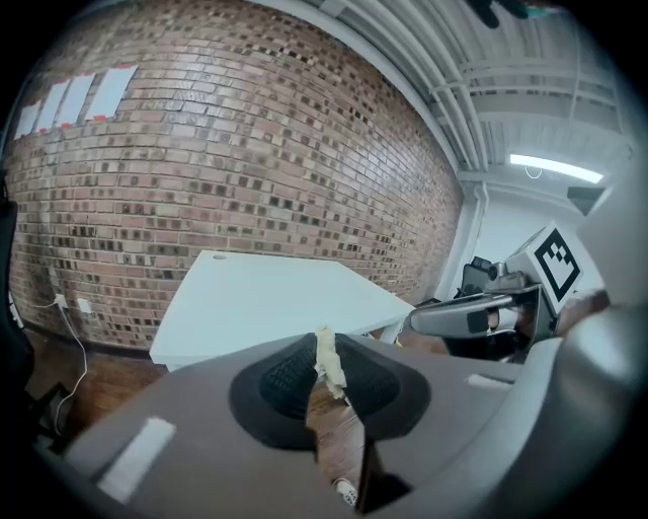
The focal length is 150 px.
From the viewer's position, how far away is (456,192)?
2.095 meters

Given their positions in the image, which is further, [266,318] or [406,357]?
[266,318]

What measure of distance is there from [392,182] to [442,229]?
5.370ft

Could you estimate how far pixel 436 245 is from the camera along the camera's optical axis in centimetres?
208.1

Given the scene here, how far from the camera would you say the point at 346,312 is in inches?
17.46

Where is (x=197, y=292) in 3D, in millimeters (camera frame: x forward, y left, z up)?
(330, 333, -88)

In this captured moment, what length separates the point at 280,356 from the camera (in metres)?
0.072

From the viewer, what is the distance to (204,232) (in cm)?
59.6

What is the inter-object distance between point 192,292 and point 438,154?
2581 millimetres

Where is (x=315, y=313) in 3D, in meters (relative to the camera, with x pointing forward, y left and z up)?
(0.402, 0.026, -0.149)

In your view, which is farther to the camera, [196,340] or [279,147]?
[279,147]

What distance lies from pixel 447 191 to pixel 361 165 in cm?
188.4

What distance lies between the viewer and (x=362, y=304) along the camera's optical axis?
51.8cm

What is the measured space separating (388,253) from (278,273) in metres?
1.109

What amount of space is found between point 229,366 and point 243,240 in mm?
760

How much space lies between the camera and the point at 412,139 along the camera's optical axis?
1132mm

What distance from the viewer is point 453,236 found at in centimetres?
253.7

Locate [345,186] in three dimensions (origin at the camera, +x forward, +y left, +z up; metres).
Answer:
(0.918, -0.134, 0.469)

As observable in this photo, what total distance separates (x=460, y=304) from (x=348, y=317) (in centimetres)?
33.4

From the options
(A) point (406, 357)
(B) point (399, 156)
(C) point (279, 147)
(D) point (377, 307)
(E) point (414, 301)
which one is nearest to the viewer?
(A) point (406, 357)

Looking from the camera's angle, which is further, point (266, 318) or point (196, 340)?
point (266, 318)

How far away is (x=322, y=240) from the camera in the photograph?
951mm

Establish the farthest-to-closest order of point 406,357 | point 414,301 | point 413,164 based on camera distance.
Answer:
point 414,301 > point 413,164 > point 406,357
